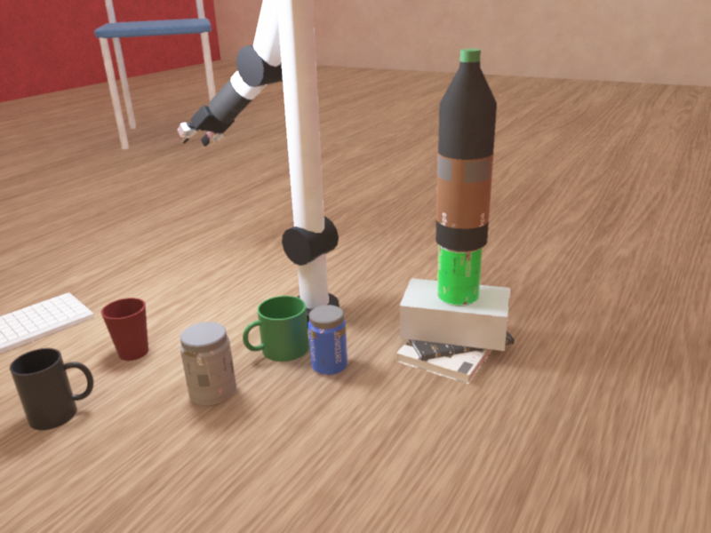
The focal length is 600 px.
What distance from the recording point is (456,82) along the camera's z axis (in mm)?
910

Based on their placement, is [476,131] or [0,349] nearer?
[476,131]

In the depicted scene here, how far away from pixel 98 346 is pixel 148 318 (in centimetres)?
12.0

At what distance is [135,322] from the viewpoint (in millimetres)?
1081

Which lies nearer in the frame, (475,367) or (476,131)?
(476,131)

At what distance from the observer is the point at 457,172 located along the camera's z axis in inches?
37.24

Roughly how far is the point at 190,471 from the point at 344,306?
0.506 m

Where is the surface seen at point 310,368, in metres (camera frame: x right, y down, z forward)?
(-0.080, 0.181, 1.076)

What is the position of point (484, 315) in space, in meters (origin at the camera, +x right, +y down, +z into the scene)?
(0.221, 0.084, 1.031)

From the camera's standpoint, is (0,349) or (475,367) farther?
(0,349)

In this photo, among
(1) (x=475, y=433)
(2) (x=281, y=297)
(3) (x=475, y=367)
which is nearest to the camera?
(1) (x=475, y=433)

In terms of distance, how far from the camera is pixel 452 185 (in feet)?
3.143

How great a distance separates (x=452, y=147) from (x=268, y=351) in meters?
0.485

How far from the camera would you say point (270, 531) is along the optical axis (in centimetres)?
76.4

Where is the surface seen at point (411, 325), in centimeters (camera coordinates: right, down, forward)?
(9.9, 10.6, 107.9)

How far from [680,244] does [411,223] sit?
67.5 centimetres

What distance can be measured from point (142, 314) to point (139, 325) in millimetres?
20

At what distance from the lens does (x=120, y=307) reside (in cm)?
112.8

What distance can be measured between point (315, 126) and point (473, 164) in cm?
28.7

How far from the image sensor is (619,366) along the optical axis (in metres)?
1.051

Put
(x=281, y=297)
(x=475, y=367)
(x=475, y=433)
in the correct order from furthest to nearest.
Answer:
(x=281, y=297) > (x=475, y=367) > (x=475, y=433)

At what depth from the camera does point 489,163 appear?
0.950 meters

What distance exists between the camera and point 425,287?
1.123m
